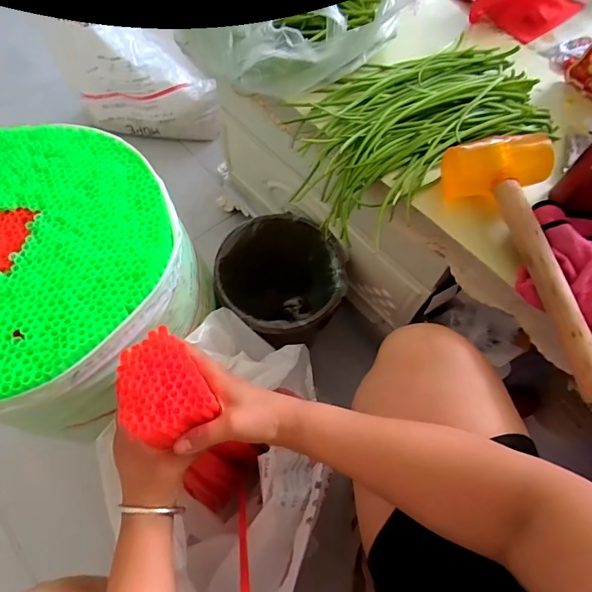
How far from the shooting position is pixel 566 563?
26.2 cm

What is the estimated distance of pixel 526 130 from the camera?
54.8cm

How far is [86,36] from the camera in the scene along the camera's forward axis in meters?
1.105

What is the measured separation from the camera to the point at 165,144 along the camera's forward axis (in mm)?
1204

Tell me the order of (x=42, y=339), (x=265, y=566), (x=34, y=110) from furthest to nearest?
(x=34, y=110), (x=265, y=566), (x=42, y=339)

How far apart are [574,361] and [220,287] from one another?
0.505 metres

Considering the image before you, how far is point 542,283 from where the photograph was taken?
434mm

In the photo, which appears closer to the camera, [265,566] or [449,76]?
[265,566]

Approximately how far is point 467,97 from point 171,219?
430 mm

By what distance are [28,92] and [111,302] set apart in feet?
6.157

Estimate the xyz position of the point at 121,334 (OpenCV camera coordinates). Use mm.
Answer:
(-175, 38, 416)

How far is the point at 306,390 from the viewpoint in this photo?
2.107 ft

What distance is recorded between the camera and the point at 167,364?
0.379 metres

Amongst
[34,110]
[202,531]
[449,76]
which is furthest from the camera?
[34,110]

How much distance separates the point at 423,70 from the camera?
59.2cm

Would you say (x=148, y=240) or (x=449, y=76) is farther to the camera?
(x=449, y=76)

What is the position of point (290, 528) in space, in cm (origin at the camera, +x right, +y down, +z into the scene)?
(-0.7, 27.8, 49.7)

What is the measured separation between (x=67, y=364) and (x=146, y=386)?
80mm

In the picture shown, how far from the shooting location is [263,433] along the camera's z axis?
1.261ft

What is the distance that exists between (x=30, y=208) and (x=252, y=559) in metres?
0.469

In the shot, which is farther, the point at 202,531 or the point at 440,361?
the point at 202,531

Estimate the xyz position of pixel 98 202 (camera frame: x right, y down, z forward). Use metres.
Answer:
(-0.222, -0.105, 0.467)

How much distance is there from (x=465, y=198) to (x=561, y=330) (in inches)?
7.60
